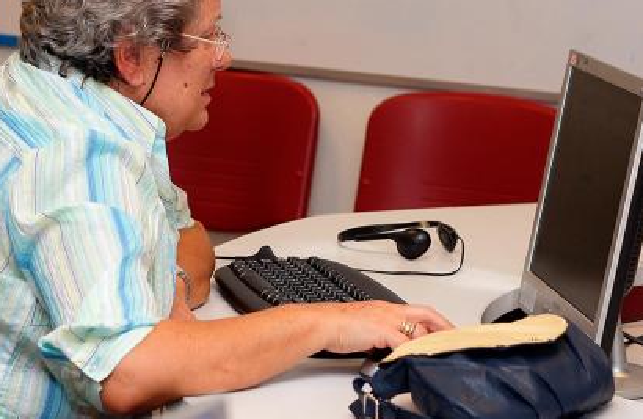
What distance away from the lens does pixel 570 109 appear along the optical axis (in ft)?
6.60

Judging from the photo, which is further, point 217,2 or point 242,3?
point 242,3

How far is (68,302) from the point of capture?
1.59m

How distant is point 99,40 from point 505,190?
1592mm

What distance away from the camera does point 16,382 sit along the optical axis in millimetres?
1748

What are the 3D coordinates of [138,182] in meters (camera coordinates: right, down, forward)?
(-0.23, -0.03, 1.73)

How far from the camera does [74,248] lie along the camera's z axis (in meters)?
1.60

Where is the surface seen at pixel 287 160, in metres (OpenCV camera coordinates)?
(-0.09, -0.12, 3.48)

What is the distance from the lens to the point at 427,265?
2.38 meters

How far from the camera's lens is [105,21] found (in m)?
1.83

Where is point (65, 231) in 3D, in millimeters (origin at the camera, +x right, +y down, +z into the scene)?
(-300, 26, 1611)

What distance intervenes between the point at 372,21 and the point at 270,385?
6.42ft

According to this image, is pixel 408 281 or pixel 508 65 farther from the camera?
pixel 508 65

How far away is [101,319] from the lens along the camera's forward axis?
1564mm

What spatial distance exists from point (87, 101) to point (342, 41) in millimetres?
1829

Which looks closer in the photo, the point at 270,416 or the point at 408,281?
the point at 270,416

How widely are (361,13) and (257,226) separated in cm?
61

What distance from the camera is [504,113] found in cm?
323

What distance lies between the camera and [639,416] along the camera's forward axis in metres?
1.65

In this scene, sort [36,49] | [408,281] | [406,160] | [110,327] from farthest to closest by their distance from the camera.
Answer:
[406,160] → [408,281] → [36,49] → [110,327]

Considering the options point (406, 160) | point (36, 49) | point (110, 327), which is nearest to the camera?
point (110, 327)

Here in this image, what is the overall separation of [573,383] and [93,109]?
2.32ft

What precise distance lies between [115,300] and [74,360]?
0.08 m
